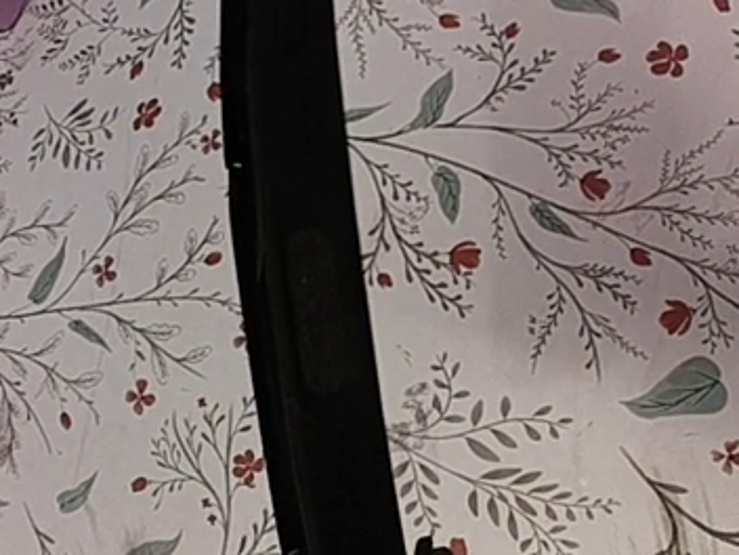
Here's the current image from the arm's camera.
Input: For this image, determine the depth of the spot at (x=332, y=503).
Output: Somewhere near 82 millimeters.
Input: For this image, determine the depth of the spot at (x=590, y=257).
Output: Somewhere near 238 millimeters.
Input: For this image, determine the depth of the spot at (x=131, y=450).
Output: Somewhere near 275 millimeters.
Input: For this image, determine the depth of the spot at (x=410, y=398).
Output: Somewhere near 245 millimeters.
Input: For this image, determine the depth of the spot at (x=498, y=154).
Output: Somewhere near 261 millimeters.
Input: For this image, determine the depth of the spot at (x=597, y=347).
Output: Somewhere near 229 millimeters.
